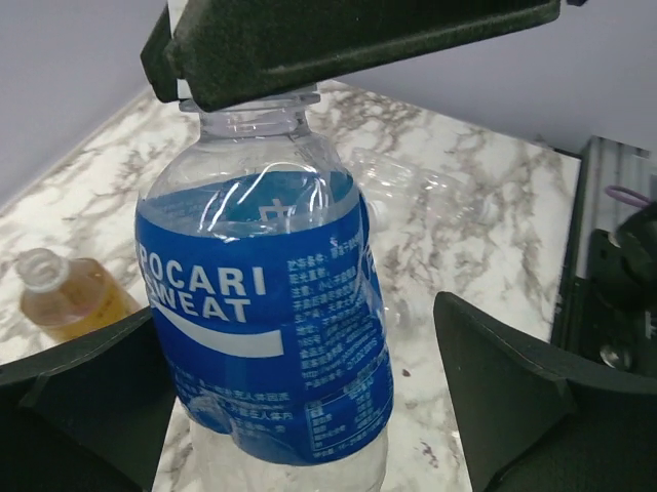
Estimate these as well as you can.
| the amber bottle observed depth | 12 in |
| blue-labelled bottle in frame | true |
